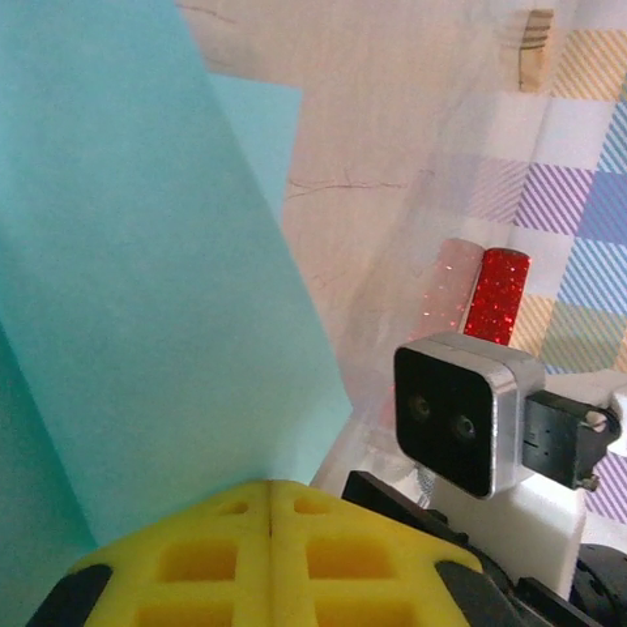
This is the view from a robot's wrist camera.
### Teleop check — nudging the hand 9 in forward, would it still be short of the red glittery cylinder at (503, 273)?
Yes

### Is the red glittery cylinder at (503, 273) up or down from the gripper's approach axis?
Down

